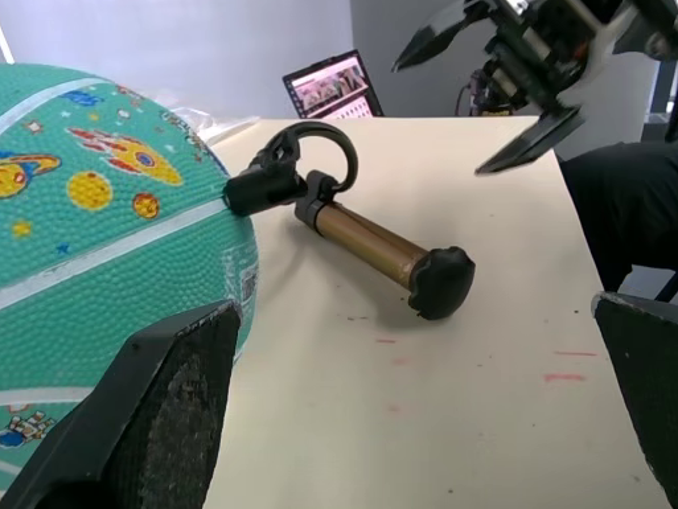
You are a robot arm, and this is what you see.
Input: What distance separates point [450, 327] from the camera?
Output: I'd say 31.6 cm.
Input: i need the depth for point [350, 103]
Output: Approximately 112.7 cm.
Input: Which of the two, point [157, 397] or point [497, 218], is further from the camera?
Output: It would be point [497, 218].
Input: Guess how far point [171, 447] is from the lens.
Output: I'd estimate 6.9 cm.
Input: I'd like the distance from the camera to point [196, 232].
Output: Looks like 19.2 cm.
